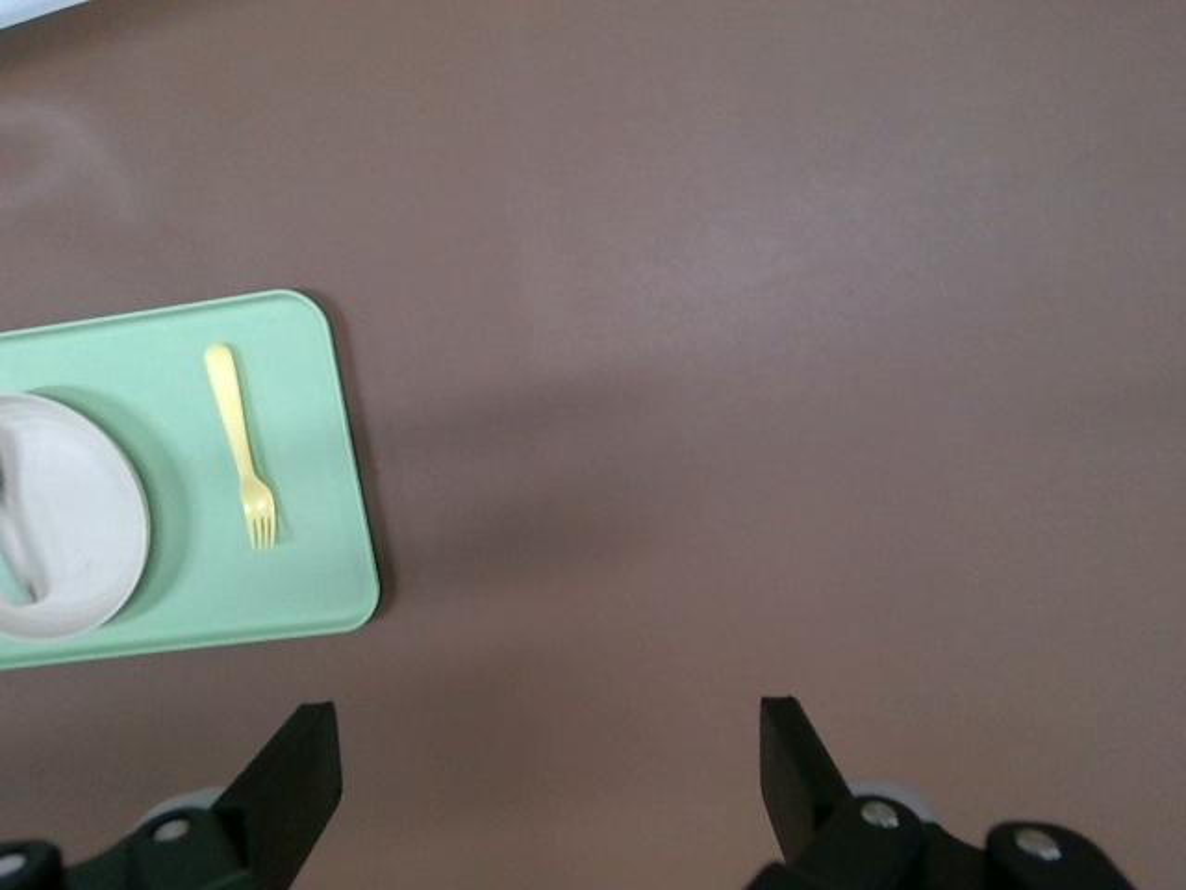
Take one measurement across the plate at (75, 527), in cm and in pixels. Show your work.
Real span ≈ 18.4 cm
Edges: (75, 410), (75, 635)
Span in pixels = 635 - 410 = 225 px
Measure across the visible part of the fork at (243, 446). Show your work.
Real span ≈ 16.1 cm
Edges: (217, 343), (268, 546)
Span in pixels = √((268 - 217)² + (546 - 343)²) = 209 px
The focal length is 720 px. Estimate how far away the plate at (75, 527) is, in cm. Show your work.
Distance from the camera = focal length · real span / span in pixels = 720 · 18.4 / 225 = 58.9 cm
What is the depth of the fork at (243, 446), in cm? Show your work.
Distance from the camera = focal length · real span / span in pixels = 720 · 16.1 / 209 = 55.5 cm
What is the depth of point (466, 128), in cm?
50.5
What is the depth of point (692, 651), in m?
0.559
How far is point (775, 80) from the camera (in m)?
0.486
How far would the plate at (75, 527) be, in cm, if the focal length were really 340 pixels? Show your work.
Distance from the camera = focal length · real span / span in pixels = 340 · 18.4 / 225 = 27.8 cm
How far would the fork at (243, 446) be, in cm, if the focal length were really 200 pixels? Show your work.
Distance from the camera = focal length · real span / span in pixels = 200 · 16.1 / 209 = 15.4 cm
